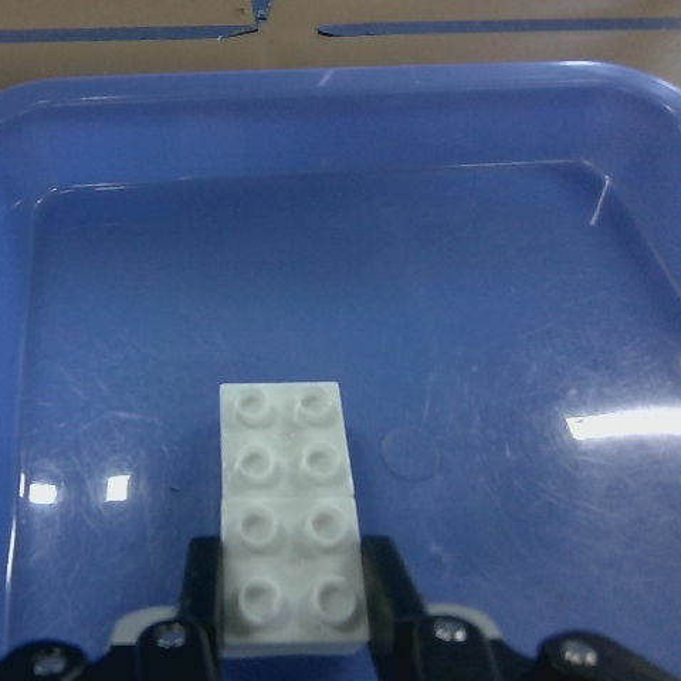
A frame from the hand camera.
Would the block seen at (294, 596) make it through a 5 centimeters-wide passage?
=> Yes
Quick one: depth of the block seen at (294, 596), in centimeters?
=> The depth is 14.3 centimeters.
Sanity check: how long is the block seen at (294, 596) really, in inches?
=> That's around 2.6 inches.
